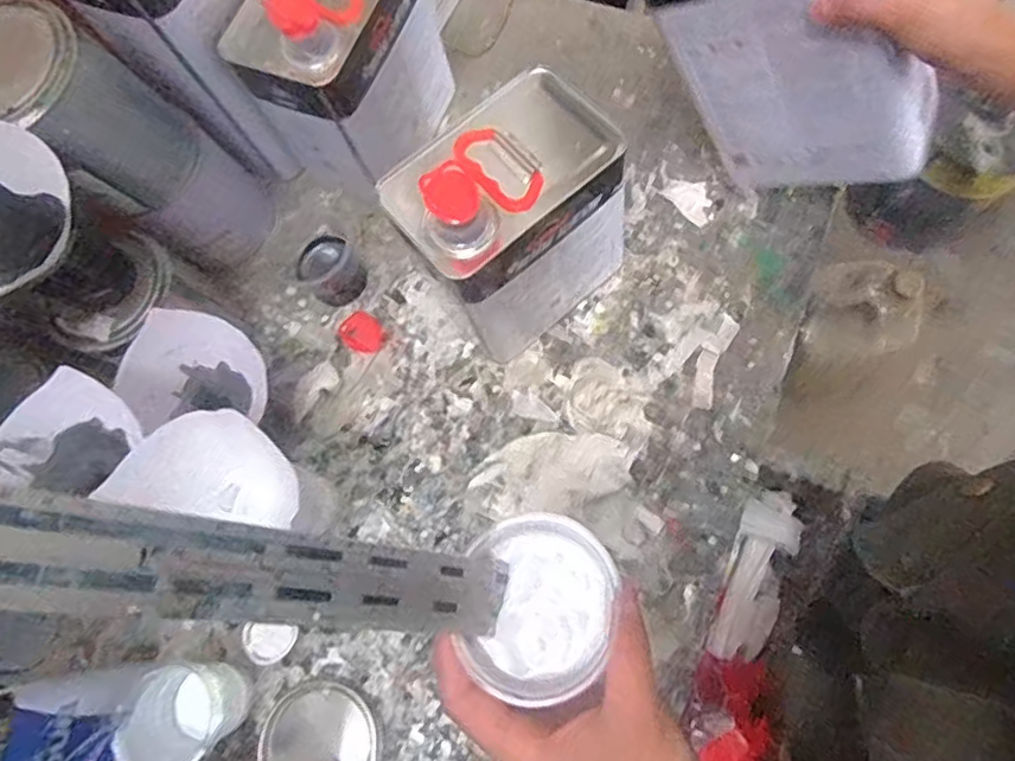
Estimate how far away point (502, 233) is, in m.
0.505
